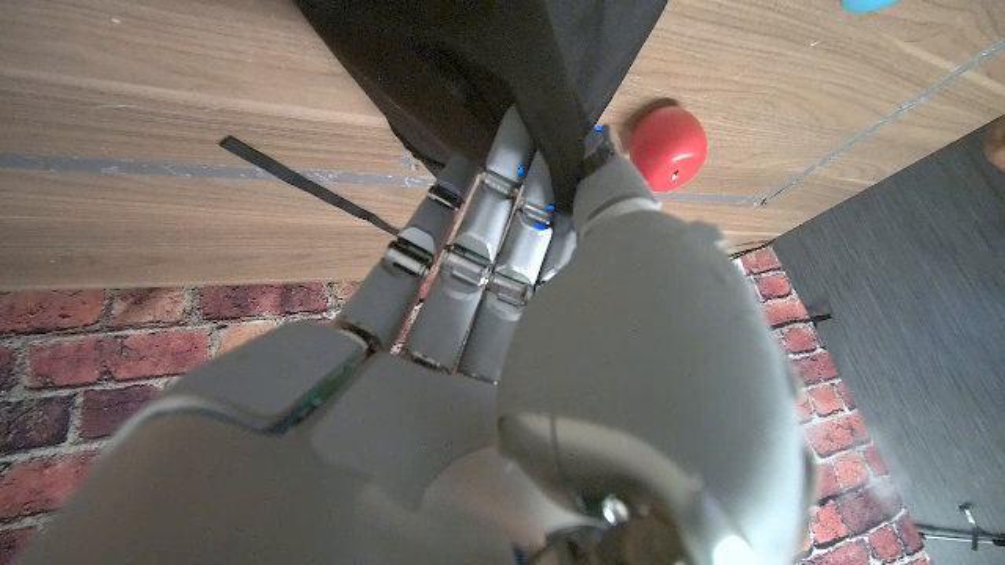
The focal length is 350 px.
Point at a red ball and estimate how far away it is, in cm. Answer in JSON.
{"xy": [668, 149], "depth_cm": 34.4}
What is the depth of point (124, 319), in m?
0.498
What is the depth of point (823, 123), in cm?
45.0
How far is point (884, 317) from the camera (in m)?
1.524
